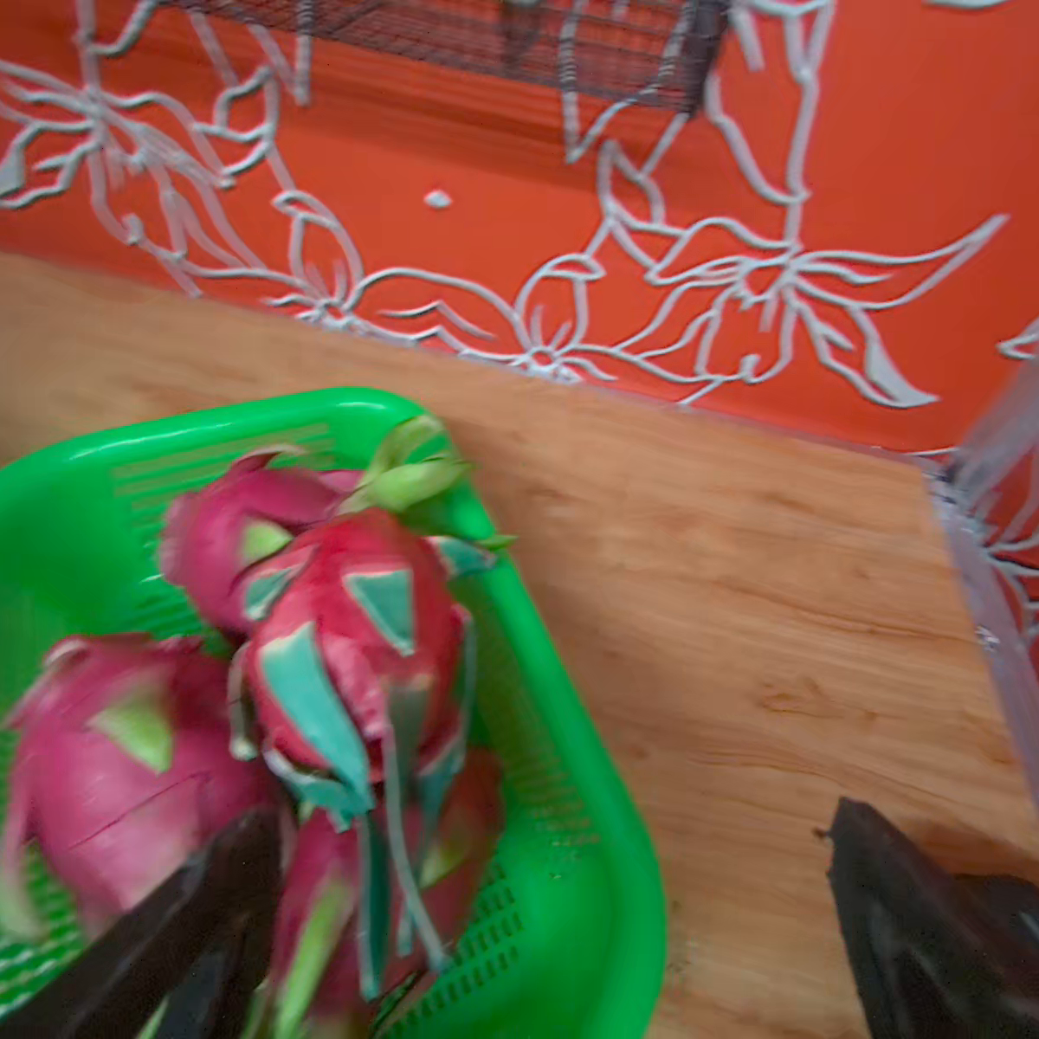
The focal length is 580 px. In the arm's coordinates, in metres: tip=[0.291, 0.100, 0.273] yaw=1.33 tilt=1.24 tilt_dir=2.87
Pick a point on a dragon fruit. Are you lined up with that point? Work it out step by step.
Dragon fruit: pixel (127, 777)
Where the gripper would land if it went straight down: (507, 1023)
Offset right in the picture ≈ -0.162 m
Offset up in the picture ≈ 0.062 m
Picture right, in the arm's axes = (cos(yaw), sin(yaw)) = (cos(1.33), sin(1.33)) = (0.238, 0.971)
Picture up, in the arm's axes = (-sin(yaw), cos(yaw)) = (-0.971, 0.238)
Move = offset right · picture right + offset up · picture up = -0.162 · (0.238, 0.971) + 0.062 · (-0.971, 0.238) = (-0.099, -0.143) m
Target = tip + move = (0.291, 0.100) + (-0.099, -0.143) = (0.192, -0.043) m
Distance to move = √((-0.099)² + (-0.143)²) = 0.174 m
Lined up (within 0.02 m)? 0.174 ≥ 0.02, so no
